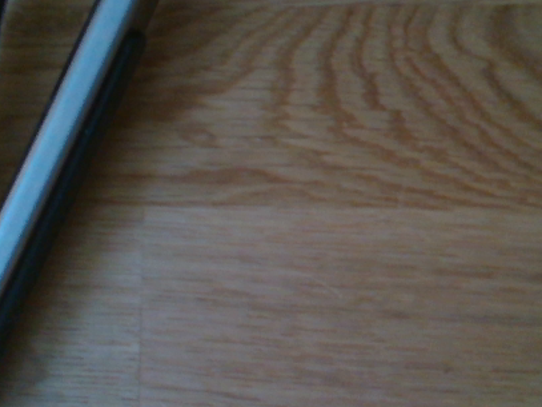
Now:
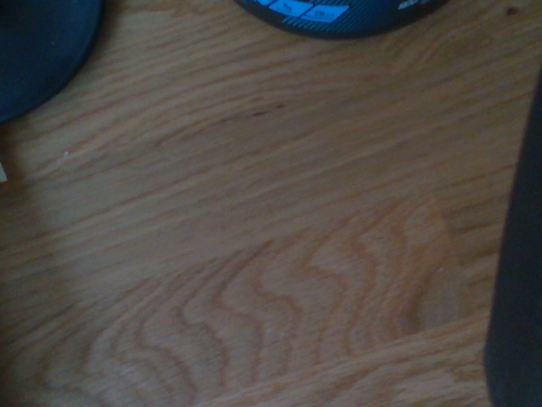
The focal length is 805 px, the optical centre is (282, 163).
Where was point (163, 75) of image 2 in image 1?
out of view
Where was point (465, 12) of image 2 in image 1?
out of view
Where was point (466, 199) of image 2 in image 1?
out of view
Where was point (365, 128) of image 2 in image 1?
out of view
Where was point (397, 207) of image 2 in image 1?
out of view
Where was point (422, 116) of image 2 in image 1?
out of view
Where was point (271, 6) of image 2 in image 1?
out of view
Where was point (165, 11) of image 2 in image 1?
out of view
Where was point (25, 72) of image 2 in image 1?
out of view
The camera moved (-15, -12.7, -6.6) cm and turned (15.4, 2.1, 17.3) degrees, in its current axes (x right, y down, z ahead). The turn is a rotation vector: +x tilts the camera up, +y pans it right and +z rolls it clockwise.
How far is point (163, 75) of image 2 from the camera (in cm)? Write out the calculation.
Match in image 1: out of view, so can't triangulate
Estimated depth ~ 32.9 cm
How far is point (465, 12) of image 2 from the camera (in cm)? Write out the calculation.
Match in image 1: out of view, so can't triangulate
Estimated depth ~ 32.9 cm
